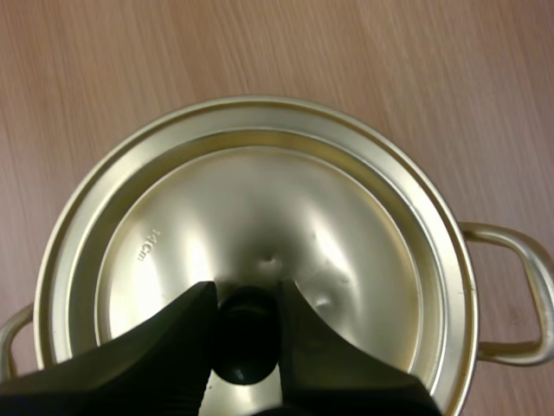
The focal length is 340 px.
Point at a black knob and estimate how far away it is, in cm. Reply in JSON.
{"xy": [246, 341], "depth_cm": 11.2}
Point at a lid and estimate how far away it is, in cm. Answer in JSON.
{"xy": [260, 224], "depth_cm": 14.4}
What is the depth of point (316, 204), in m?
0.14
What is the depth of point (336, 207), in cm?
14.2
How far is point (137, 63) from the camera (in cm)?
22.6
